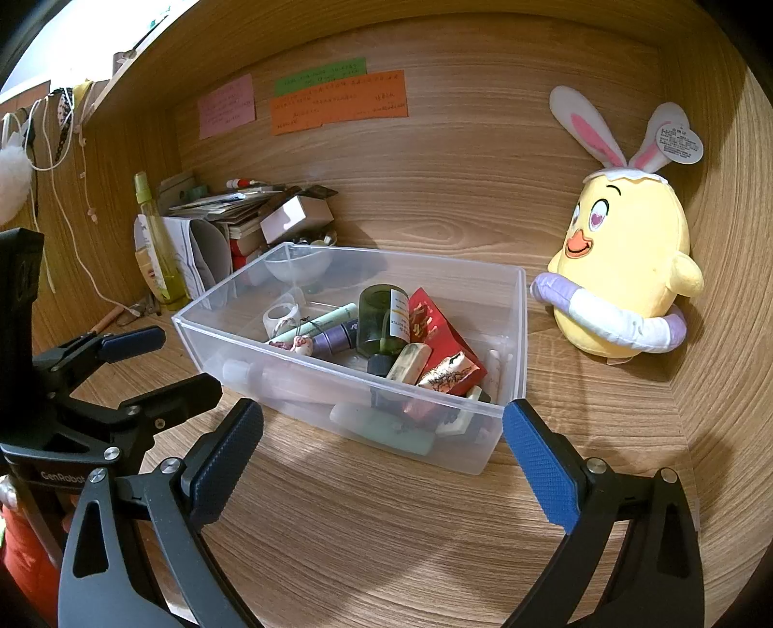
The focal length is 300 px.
<question>Please say whether the dark green bottle appears left or right of the yellow bunny-eared chick plush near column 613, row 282 in the photo.
(A) left (B) right</question>
<answer>A</answer>
<question>With the yellow bunny-eared chick plush as the reference, is the red packet to its left or right in the image?
(A) right (B) left</question>
<answer>B</answer>
<question>Would a finger opening of 81 millimeters be too small for the dark green bottle?
(A) No (B) Yes</question>
<answer>A</answer>
